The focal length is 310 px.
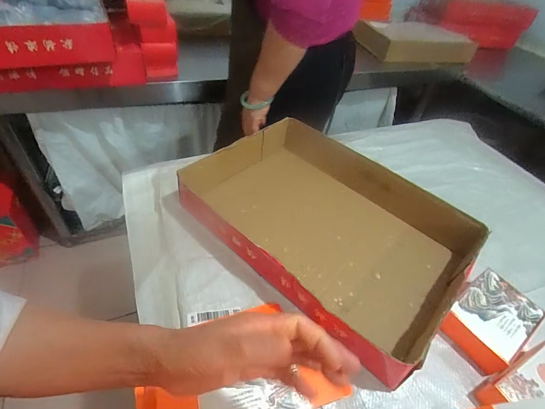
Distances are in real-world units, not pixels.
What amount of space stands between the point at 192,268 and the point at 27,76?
72.1cm

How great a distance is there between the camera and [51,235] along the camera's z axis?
4.064 feet

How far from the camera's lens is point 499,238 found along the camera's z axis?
0.649 metres

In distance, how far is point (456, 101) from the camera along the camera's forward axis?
1.686m

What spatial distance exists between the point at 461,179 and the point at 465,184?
17 millimetres

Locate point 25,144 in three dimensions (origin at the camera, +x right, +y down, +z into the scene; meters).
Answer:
(-0.773, -0.189, 0.960)

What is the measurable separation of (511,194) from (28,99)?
50.33 inches

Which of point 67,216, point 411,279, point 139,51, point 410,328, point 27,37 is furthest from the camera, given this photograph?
point 67,216

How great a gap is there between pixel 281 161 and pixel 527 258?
0.557 metres

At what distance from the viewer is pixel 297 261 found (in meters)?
0.553

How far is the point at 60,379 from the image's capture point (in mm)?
252

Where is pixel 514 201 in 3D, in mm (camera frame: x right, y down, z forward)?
(570, -7, 723)

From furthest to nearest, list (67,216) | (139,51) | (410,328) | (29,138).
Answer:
1. (67,216)
2. (29,138)
3. (139,51)
4. (410,328)

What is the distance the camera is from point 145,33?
84.9 cm

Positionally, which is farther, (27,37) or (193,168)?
(27,37)

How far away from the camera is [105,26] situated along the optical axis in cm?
75.3

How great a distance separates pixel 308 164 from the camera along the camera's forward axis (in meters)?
0.748

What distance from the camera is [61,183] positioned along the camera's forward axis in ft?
3.497

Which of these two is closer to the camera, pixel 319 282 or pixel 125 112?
pixel 319 282

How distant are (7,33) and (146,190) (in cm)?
46.1

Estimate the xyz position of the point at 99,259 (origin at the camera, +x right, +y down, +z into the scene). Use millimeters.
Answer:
(-742, 237, 1321)

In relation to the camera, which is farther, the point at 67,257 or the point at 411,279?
the point at 67,257

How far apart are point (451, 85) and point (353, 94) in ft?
1.884
